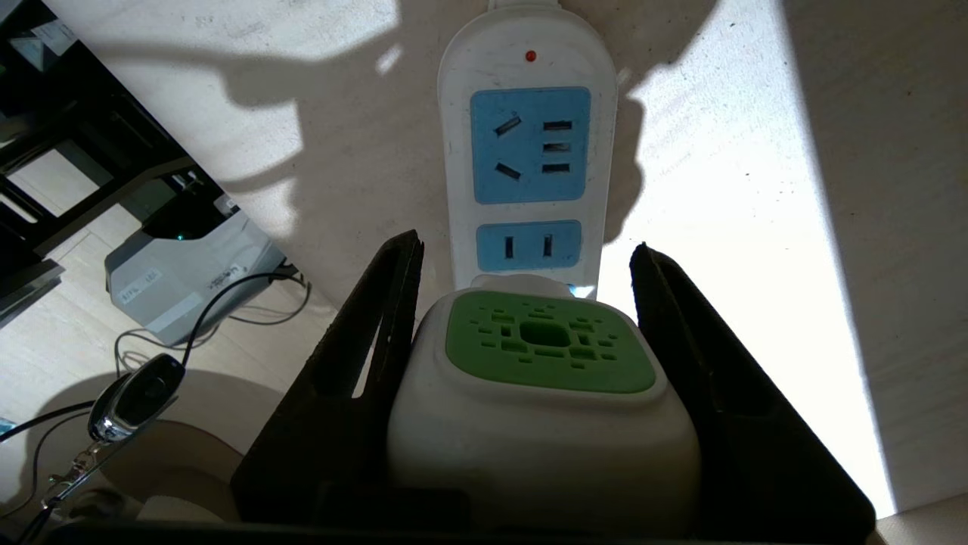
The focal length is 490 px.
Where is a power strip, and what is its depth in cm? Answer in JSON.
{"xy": [528, 135], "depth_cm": 15.3}
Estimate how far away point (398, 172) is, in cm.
19.2
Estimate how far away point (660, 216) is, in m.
0.205
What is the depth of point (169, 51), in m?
0.166
